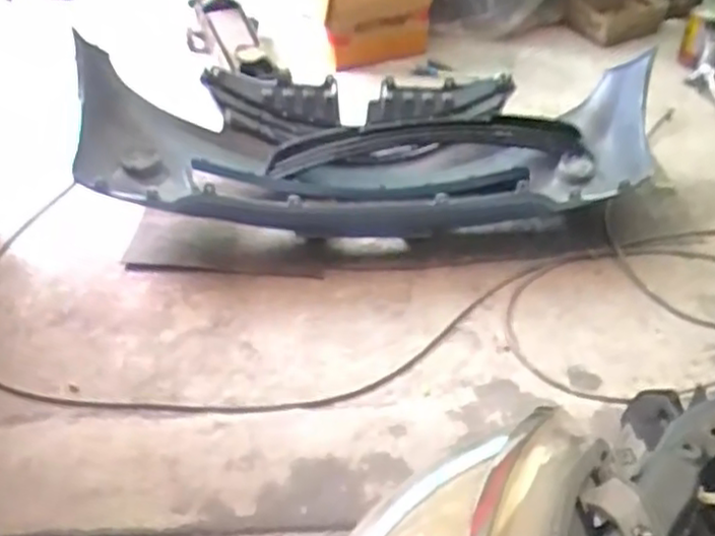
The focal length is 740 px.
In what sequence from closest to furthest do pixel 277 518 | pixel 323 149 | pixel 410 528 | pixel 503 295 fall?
pixel 410 528, pixel 277 518, pixel 503 295, pixel 323 149

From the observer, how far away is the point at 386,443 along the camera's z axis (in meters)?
1.618

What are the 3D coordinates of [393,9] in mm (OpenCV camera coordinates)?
(104, -744, 2126)

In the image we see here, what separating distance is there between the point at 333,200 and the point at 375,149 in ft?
0.646

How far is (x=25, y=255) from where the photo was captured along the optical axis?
1999mm

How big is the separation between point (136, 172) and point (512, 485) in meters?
1.555

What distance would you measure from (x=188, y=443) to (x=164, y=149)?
82.2cm

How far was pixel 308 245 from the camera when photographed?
1941 millimetres

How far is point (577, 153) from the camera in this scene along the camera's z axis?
202.5 cm

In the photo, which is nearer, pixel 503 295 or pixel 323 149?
pixel 503 295

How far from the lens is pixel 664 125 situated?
214.6 cm

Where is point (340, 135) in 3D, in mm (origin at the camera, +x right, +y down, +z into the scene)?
(-47, -370, 2068)

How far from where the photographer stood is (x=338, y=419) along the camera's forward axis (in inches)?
66.06

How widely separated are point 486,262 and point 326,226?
0.434 meters

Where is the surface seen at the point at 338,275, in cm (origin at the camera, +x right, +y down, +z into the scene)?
(-4.7, 1.9, 187.8)

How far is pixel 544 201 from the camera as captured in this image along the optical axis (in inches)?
74.03

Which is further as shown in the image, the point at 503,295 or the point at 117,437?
the point at 503,295

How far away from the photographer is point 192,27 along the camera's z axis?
8.411 feet

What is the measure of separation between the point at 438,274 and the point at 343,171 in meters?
0.414

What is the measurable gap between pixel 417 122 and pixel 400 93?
92mm

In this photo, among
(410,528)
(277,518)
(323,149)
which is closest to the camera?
(410,528)

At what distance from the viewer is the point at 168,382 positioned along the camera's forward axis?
69.86 inches
